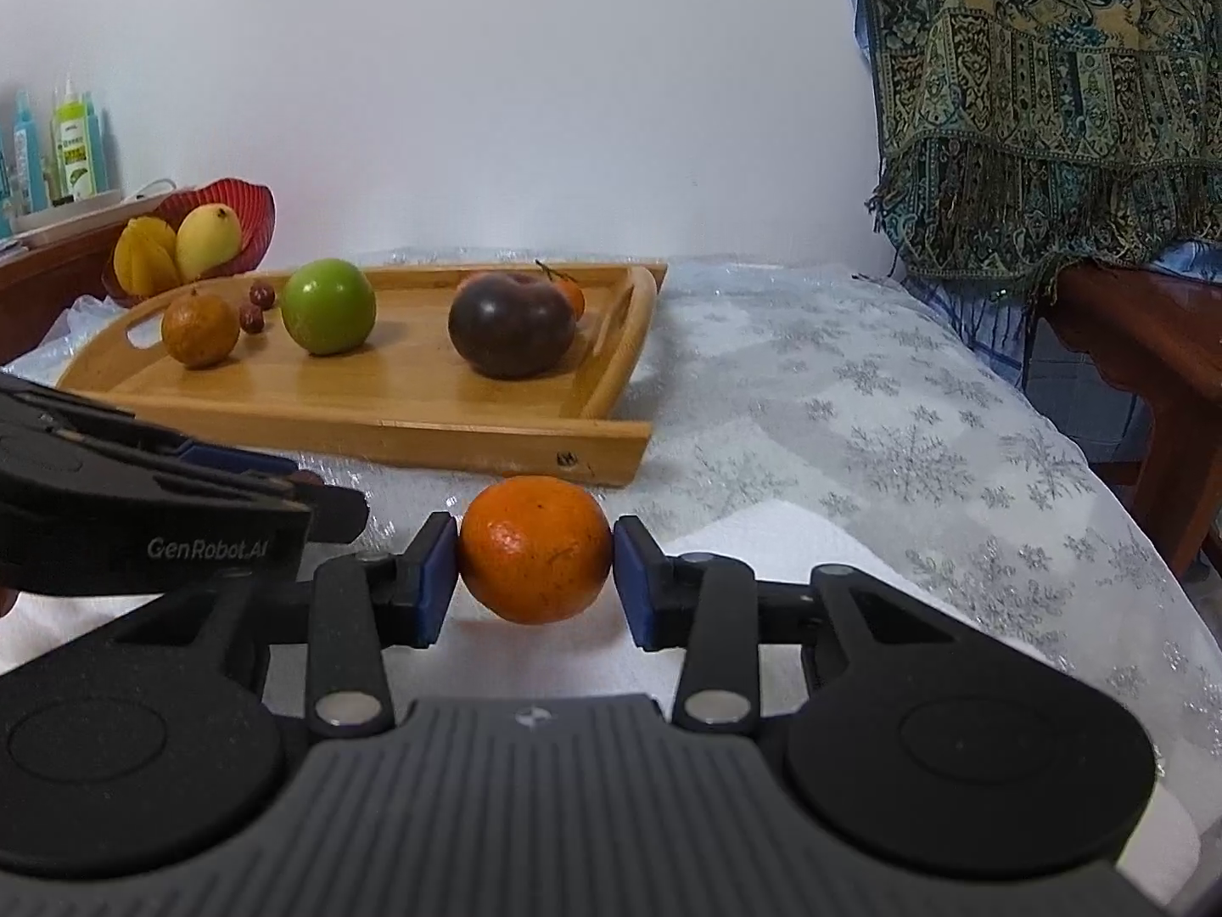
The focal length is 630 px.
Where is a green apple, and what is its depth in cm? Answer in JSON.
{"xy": [328, 306], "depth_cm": 35.1}
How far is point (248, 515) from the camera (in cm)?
11.7
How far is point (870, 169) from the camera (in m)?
0.645
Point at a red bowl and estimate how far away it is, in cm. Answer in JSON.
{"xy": [253, 202], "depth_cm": 68.8}
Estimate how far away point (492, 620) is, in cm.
18.0
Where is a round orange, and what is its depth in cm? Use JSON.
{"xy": [535, 543], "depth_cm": 13.3}
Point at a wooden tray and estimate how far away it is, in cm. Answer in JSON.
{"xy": [456, 428], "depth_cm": 24.0}
